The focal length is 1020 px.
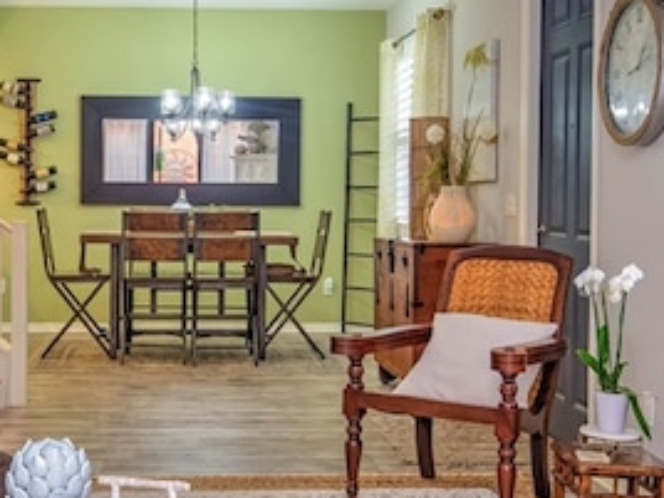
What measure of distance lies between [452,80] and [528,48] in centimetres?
147

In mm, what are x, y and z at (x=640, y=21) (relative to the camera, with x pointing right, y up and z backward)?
(1136, 851, -3857)

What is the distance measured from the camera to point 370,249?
8.76 metres

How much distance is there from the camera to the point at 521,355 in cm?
360

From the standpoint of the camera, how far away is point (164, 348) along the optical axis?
24.5 feet

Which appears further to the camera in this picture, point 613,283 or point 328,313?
point 328,313

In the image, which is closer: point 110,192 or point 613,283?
point 613,283

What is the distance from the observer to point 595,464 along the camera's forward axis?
3353mm

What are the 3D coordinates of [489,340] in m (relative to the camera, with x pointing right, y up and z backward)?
(0.59, -0.35, -4.03)

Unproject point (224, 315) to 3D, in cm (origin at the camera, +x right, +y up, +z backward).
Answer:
(-84, -51, -784)

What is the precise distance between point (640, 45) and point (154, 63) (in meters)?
5.30

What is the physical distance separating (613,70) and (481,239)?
2.08 meters

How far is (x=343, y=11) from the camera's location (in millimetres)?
8631

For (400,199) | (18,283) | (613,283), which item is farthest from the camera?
(400,199)

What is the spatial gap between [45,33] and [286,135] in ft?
7.22

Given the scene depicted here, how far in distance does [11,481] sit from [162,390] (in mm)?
4206

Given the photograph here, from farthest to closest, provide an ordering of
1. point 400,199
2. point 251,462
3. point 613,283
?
point 400,199, point 251,462, point 613,283

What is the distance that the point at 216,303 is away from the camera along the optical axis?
8.57 m

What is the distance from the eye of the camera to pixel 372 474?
4355mm

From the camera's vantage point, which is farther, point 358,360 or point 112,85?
point 112,85

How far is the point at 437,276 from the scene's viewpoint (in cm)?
588

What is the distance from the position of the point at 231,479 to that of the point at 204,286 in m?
3.19

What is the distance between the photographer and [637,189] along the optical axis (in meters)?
4.00
